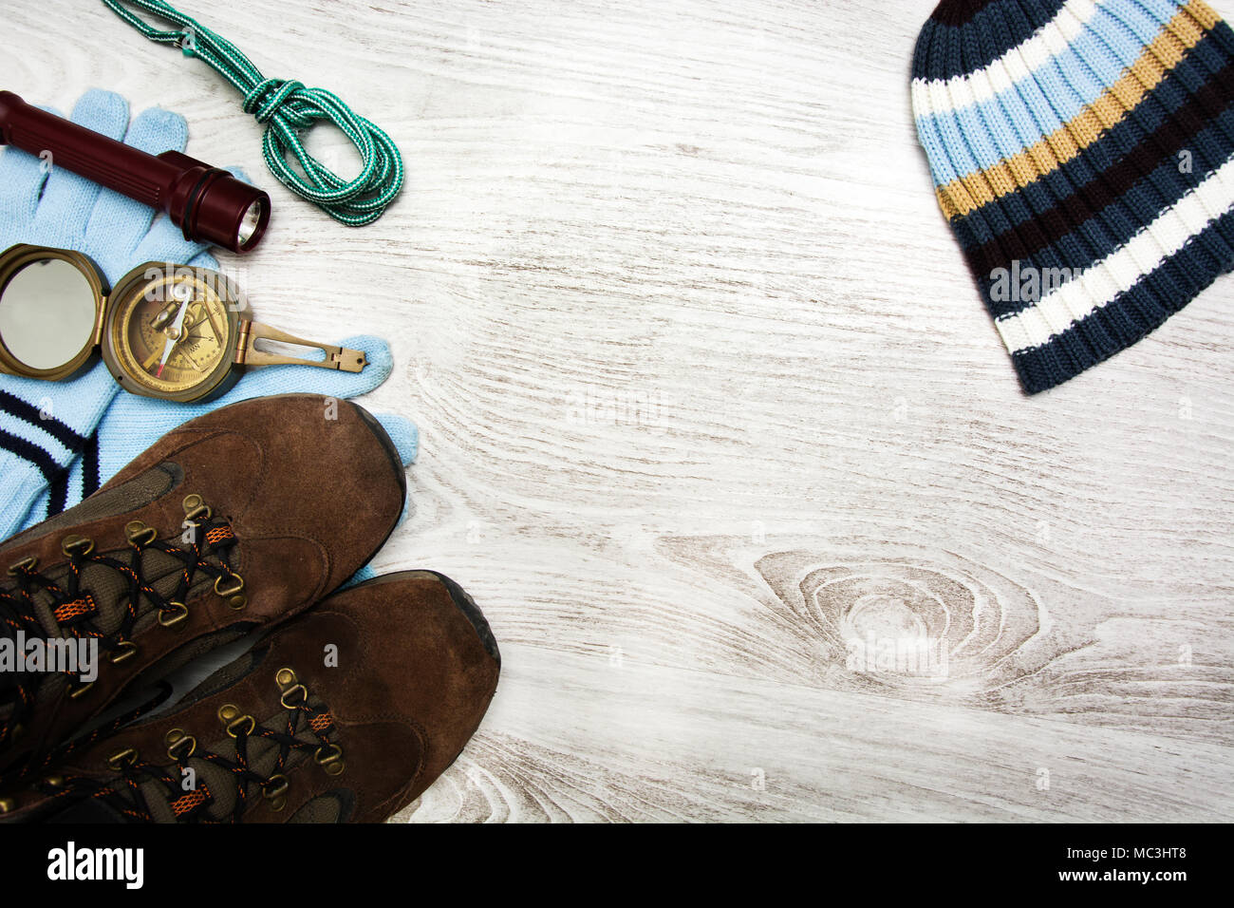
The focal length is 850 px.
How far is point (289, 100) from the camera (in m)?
0.450
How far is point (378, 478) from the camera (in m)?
0.439
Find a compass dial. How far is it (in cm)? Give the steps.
Location: (172, 332)
Edge pixels: (124, 374), (217, 288)
Size in pixels = sqrt((217 - 124)^2 + (374 - 288)^2) = 127 px
Physical size: about 6.4 cm
Depth = focal length * physical size / size in pixels = 850 * 6.4 / 127 = 42.8 cm
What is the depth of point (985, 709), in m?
0.452
